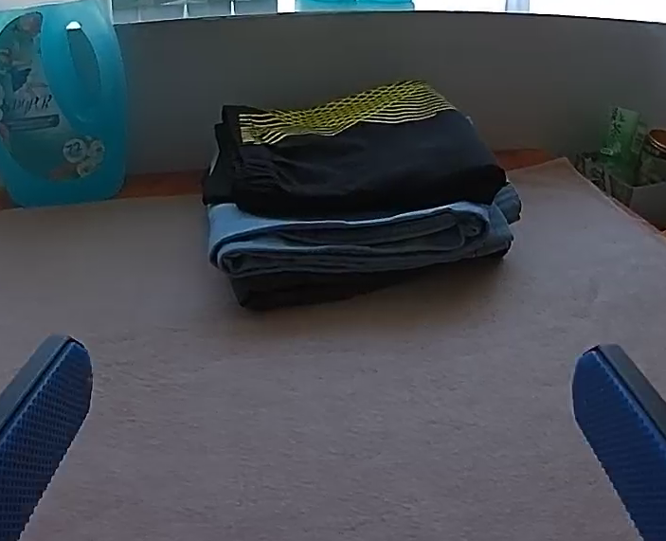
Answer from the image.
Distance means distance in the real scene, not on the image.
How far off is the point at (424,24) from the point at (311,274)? 14.7 in.
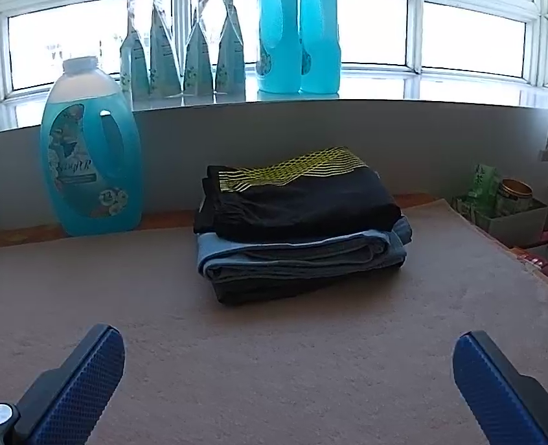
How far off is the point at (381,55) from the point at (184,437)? 59.1 in.
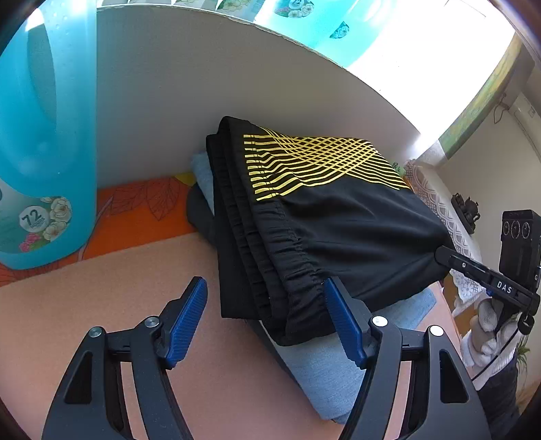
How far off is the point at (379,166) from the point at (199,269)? 9.8 in.
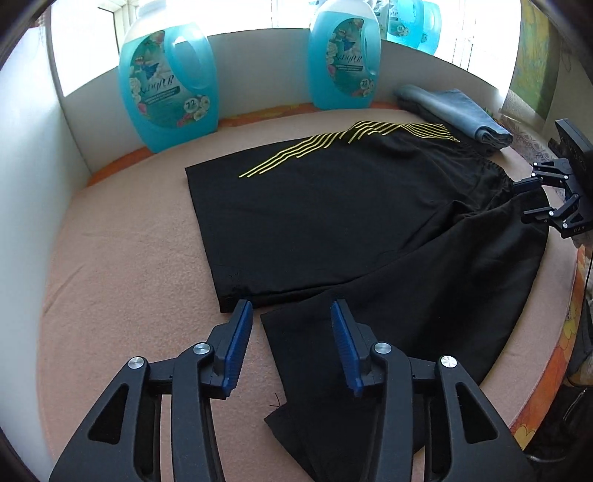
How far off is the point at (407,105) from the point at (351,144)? 12.9 in.
